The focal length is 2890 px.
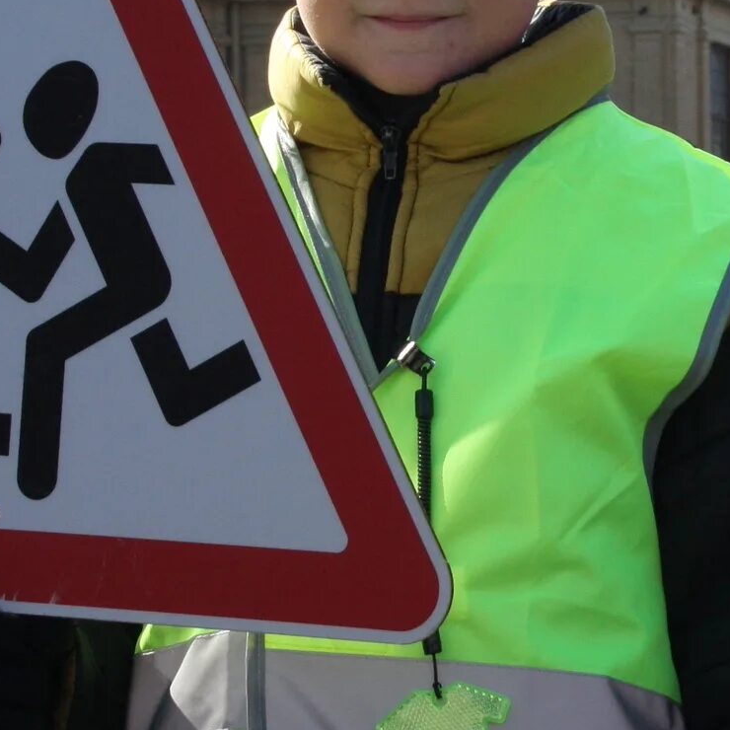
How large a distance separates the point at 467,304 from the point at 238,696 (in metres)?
0.33

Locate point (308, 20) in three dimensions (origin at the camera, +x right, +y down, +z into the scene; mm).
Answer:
(-45, -277, 2318)

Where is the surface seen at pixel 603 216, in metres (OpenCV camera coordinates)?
(0.18, -0.11, 2.15)

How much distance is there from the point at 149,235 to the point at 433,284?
0.70 ft

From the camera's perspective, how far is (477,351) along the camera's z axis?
6.84 ft

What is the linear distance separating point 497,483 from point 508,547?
0.04 m

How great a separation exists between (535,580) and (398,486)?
115 millimetres

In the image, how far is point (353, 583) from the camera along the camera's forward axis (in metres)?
2.02

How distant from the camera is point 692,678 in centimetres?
206

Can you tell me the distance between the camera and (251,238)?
2.08m

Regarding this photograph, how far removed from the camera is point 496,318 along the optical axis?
2092 mm

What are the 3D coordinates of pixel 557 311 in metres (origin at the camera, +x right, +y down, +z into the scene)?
(0.14, -0.04, 2.08)

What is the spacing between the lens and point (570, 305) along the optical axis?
6.83 ft

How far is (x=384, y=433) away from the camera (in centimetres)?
204

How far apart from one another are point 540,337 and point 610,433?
0.28 feet

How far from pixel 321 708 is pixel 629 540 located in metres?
0.25

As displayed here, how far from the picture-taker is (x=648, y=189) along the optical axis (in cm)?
217

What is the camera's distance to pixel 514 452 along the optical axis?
203cm
